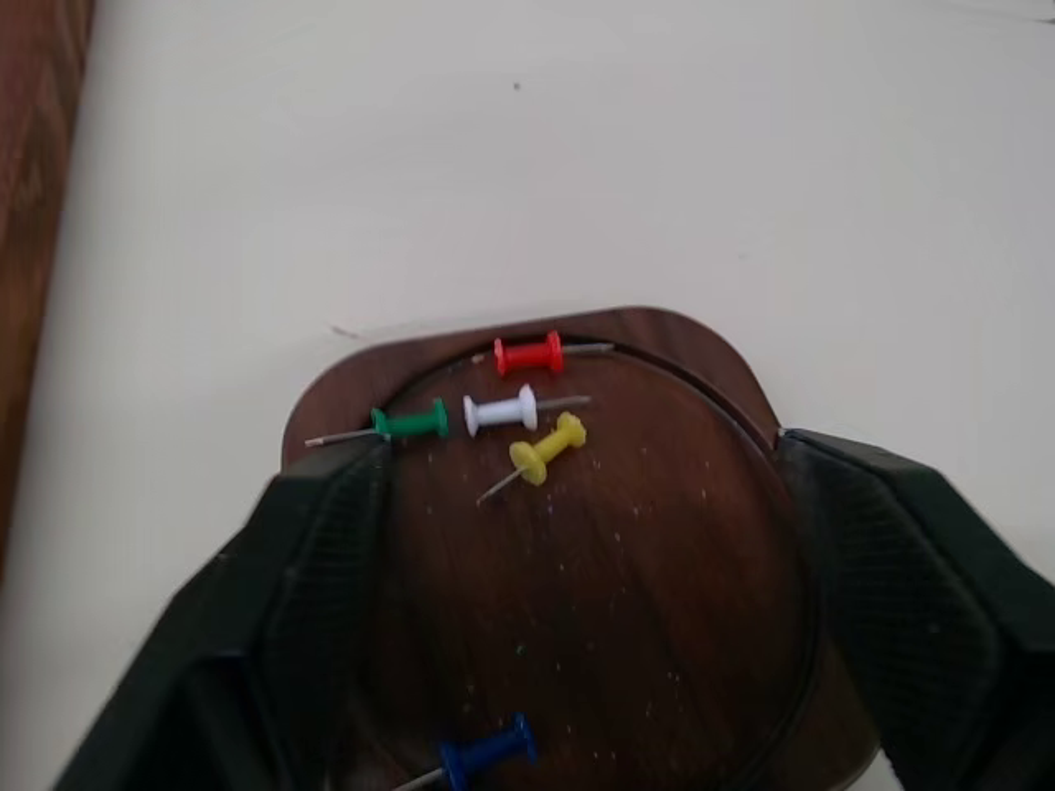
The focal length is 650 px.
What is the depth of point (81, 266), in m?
0.13
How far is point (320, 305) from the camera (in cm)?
13.7
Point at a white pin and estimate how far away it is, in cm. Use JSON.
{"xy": [515, 411], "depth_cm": 11.7}
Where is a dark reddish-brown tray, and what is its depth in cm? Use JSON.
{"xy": [628, 602], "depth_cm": 10.6}
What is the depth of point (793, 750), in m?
0.10
